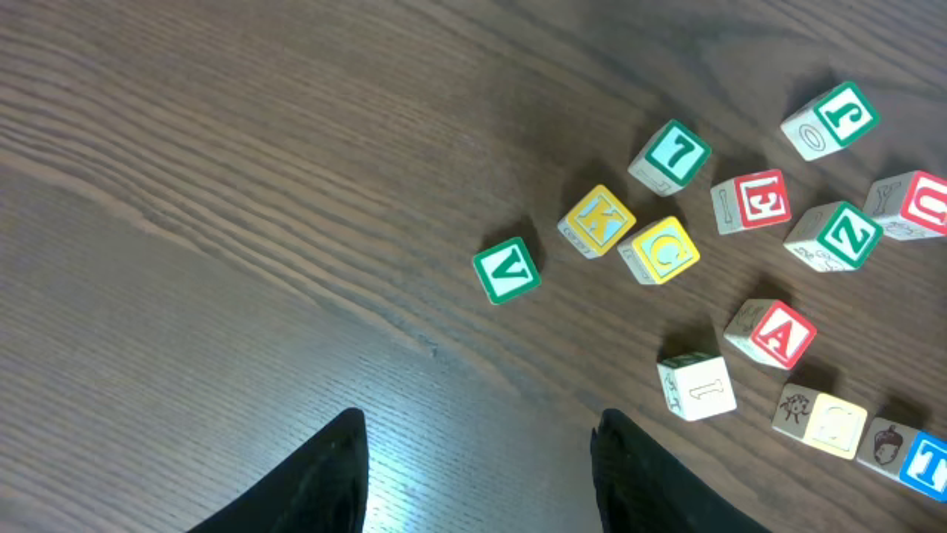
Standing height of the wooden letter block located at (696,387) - 3.1 centimetres
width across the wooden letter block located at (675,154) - 3.3 centimetres
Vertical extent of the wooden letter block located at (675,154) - 3.1 centimetres
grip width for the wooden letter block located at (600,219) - 3.5 centimetres
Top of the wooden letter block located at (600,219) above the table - 3.1 centimetres
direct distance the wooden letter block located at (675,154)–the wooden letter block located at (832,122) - 9.4 centimetres
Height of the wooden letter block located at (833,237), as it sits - 3.1 centimetres
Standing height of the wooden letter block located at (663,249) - 3.1 centimetres
